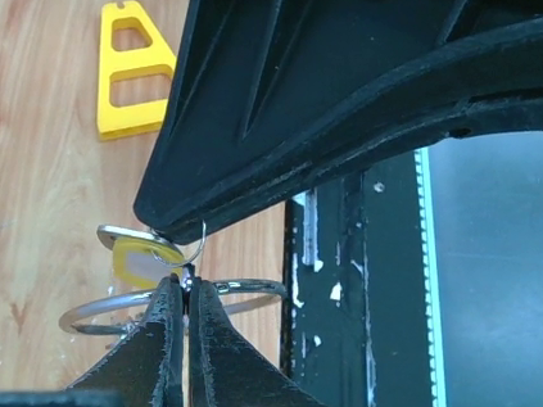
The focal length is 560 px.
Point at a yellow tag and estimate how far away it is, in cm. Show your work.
Pixel: (139, 267)
Edges: (113, 257), (177, 273)
Size in the image = √((177 - 113)² + (273 - 257)²) = 66 px
True size ≈ 2.0 cm
Distance from the camera = focal length × true size / size in the image = 560 × 2.0 / 66 = 17.0 cm
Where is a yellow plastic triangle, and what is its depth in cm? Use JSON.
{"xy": [131, 120], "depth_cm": 46.8}
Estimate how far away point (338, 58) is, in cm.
12.7
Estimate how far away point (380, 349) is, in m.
0.448
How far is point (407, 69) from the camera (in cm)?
10.8
